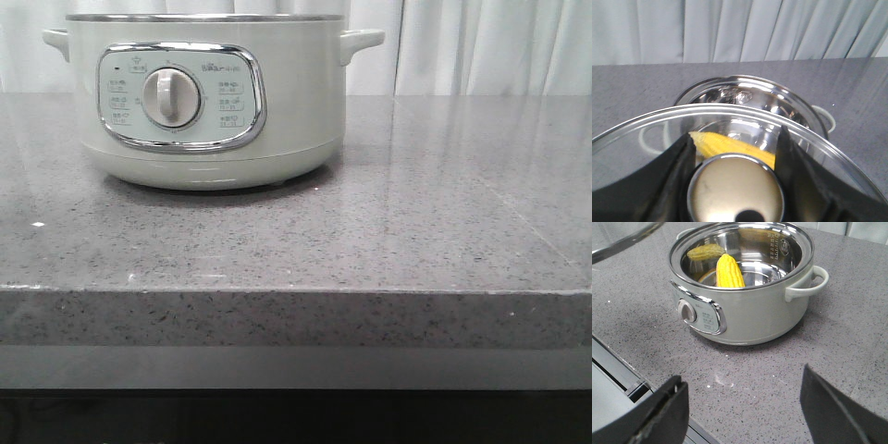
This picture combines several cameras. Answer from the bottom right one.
**In the tool frame, what is the left/right and up/down move toward the yellow corn at (728, 272), in inches?**
left 0.9 inches, then up 0.8 inches

**How far should the hand move laterally to line up with the pot at (750, 314), in inches?**
right 0.5 inches

**Looking down the gripper's axis, how far ahead of the tips is the pot at (750, 314), in inches?**
8.5 inches

